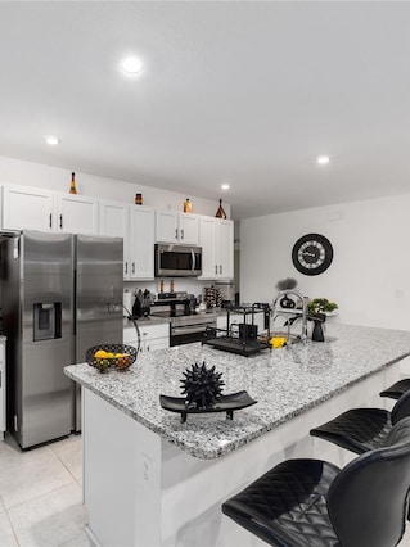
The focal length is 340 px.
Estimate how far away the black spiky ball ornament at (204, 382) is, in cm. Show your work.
Edge pixels: (203, 361), (203, 408)
Physical span: about 16.7 cm
Span in the image = 408 - 361 = 47 px
Depth = focal length * physical span / span in the image = 340 * 16.7 / 47 = 120.8 cm
